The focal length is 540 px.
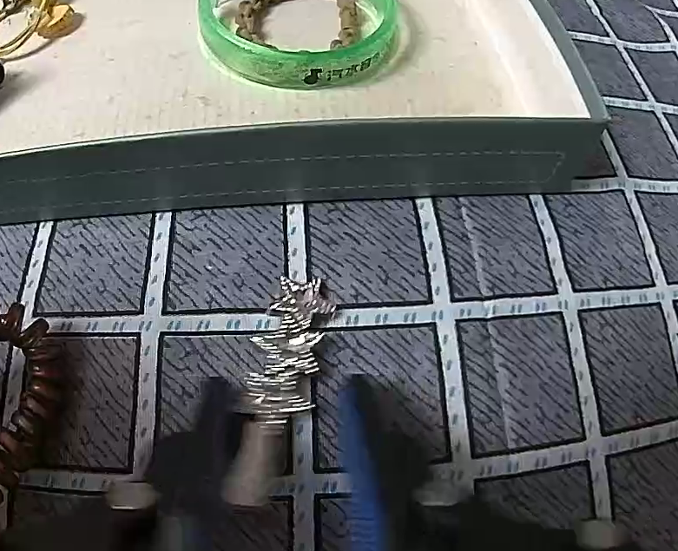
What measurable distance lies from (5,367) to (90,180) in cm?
5.8

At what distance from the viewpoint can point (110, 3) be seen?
198 millimetres

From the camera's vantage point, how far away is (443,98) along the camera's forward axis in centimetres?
18.0

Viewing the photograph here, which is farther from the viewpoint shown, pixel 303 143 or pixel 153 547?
pixel 303 143

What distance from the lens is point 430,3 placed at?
0.210m

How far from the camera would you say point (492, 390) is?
13.4 cm

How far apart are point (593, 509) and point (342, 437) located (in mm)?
71

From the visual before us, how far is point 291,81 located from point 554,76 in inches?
3.56

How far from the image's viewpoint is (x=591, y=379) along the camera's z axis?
0.137 metres

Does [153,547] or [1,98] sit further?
[1,98]

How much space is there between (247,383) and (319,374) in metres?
0.018

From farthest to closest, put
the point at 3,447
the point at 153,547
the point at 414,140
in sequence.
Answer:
the point at 414,140 > the point at 3,447 > the point at 153,547

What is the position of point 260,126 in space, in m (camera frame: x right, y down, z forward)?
(-0.019, -0.036, 0.125)

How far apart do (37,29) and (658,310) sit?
257mm

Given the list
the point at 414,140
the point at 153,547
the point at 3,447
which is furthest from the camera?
the point at 414,140

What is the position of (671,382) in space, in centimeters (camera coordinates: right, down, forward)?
(10.2, 3.3, 13.8)

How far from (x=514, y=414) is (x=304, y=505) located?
0.191 ft

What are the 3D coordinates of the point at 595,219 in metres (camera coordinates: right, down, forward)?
(0.086, -0.018, 0.163)

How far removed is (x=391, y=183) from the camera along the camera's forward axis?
153 mm

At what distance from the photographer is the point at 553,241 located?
6.19 inches

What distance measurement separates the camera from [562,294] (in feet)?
0.488

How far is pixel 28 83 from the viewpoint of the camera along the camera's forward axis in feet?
0.567

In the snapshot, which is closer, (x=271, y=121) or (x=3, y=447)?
(x=3, y=447)
